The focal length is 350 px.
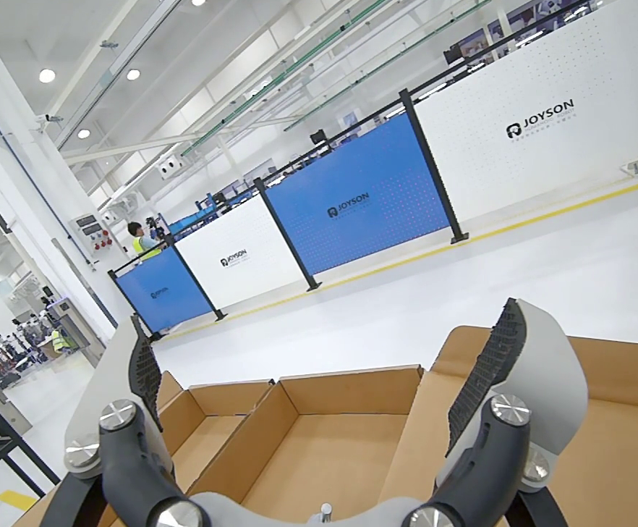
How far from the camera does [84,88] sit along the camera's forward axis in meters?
3.949

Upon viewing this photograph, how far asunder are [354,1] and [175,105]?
2.639 metres

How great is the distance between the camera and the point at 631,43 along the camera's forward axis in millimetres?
1822

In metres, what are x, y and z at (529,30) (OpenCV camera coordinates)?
(1.240, -1.381, 1.964)

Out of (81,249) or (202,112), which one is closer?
(81,249)

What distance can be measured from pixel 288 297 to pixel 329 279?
1.441 ft

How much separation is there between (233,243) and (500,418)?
315.0cm

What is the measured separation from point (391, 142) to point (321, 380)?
2239mm

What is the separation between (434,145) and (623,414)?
235.7cm

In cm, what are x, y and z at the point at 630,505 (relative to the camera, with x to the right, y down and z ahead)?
(20.8, 16.1, 19.8)

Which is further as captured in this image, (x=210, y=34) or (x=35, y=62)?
(x=210, y=34)

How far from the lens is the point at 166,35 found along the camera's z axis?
4.294 metres

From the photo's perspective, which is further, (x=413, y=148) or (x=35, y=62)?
(x=35, y=62)

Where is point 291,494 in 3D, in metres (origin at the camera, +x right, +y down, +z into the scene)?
(-0.031, 0.258, 0.377)

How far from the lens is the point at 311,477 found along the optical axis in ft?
1.261

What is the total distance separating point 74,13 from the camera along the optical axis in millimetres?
3332

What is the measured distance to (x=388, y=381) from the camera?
1.312 ft

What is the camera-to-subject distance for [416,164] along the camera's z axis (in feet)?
7.909

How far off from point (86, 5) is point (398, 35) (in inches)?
133.76

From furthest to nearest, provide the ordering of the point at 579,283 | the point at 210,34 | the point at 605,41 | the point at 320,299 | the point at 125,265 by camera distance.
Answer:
the point at 210,34 > the point at 125,265 > the point at 320,299 > the point at 605,41 > the point at 579,283

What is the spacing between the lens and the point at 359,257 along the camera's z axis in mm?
2820

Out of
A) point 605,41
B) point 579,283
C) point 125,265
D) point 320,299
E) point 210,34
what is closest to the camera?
point 579,283

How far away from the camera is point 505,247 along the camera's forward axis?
210.1 centimetres
